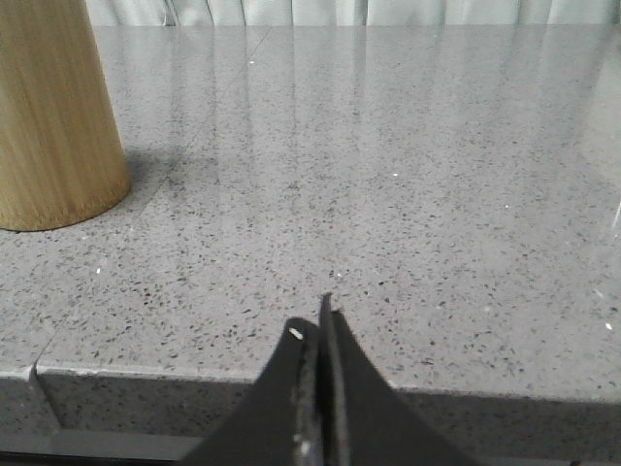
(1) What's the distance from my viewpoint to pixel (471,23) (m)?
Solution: Somewhere near 0.696 m.
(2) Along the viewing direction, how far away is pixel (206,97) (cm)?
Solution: Estimated at 44.7 cm.
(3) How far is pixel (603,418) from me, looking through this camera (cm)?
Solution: That's 17.0 cm.
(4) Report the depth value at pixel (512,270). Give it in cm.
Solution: Somewhere near 22.6 cm.
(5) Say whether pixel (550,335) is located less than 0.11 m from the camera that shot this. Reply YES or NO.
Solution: NO
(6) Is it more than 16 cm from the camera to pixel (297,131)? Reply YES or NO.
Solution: YES
